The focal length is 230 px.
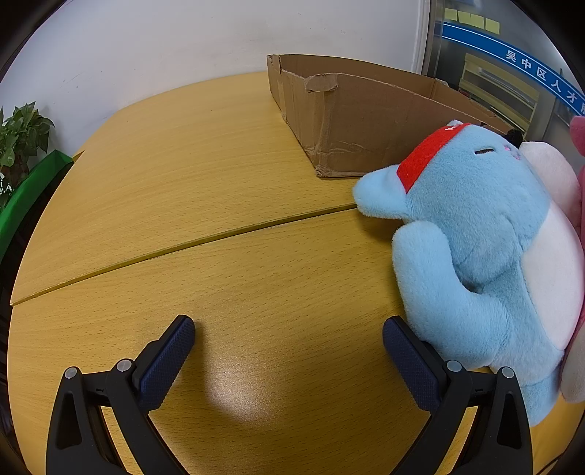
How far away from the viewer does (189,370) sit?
10.3 centimetres

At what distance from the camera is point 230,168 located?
0.707 ft

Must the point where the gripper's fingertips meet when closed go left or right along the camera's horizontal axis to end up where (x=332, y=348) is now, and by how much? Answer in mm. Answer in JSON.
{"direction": "right", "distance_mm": 24}

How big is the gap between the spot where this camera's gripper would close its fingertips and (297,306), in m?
0.006

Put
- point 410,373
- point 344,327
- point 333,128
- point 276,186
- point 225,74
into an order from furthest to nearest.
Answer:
1. point 225,74
2. point 276,186
3. point 333,128
4. point 344,327
5. point 410,373

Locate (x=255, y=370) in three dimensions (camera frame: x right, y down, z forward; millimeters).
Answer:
(-18, 63, 105)

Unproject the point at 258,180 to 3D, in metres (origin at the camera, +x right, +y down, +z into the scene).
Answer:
(-0.028, -0.065, 0.201)

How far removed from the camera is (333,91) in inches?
4.58

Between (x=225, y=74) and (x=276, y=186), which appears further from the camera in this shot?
(x=225, y=74)

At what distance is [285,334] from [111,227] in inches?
7.70

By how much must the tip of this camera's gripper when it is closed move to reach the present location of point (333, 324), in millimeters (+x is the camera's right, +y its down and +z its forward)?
(26, 8, -10)

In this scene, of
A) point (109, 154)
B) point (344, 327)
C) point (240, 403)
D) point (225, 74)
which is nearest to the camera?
point (240, 403)

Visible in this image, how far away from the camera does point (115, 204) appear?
19.3cm

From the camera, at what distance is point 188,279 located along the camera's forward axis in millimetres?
139

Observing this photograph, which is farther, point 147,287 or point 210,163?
point 210,163

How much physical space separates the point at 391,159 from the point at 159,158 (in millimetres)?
275

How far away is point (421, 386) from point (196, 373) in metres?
0.109

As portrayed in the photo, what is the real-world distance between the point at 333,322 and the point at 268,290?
0.143ft

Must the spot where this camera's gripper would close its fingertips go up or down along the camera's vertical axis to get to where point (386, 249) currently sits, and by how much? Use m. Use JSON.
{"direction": "up", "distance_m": 0.035}

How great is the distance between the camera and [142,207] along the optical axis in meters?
0.186

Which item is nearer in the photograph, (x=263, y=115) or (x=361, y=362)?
(x=361, y=362)

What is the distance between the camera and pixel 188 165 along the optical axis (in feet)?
0.738

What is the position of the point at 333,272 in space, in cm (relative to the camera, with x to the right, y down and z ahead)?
(2.9, 1.5, 14.1)

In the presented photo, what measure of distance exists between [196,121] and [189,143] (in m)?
0.095

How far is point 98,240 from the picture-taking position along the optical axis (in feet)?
0.530

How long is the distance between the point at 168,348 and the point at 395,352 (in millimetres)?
104

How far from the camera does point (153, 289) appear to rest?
13.3 cm
